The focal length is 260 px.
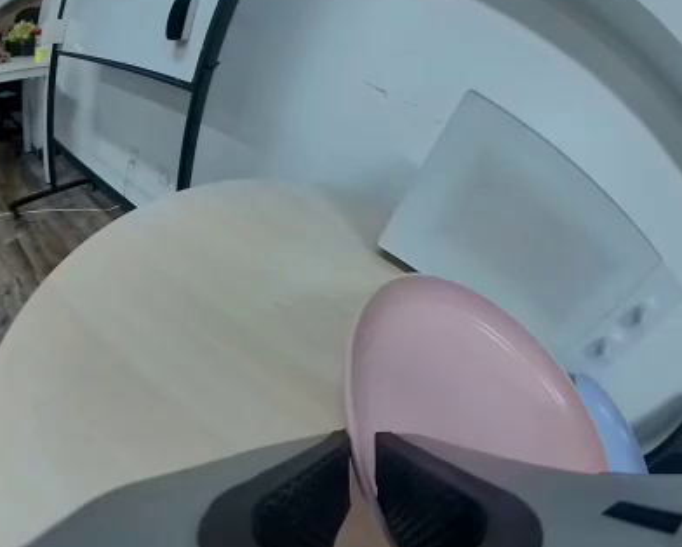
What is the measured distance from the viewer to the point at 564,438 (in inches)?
5.64

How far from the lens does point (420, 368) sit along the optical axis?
154mm

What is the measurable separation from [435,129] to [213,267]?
66.2cm

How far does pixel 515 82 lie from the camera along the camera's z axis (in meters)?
0.511

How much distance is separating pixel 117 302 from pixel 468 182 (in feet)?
1.253

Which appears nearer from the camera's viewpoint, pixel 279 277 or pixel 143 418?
pixel 143 418

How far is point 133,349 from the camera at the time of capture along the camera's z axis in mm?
152

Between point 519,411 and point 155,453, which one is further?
point 519,411

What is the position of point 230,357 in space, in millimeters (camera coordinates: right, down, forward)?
(-82, 61, 181)

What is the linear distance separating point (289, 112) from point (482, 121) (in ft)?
2.265

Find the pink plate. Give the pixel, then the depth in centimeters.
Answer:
[484, 385], 16.3 centimeters

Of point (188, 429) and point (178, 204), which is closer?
point (188, 429)

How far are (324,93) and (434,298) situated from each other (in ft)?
2.533

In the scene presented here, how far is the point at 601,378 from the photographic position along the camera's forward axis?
30.7 centimetres

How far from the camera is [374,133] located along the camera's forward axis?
70.7 cm

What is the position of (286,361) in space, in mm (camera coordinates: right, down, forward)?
(-44, 68, 196)

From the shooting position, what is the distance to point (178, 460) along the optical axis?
0.377 feet

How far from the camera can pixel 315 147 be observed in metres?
0.791
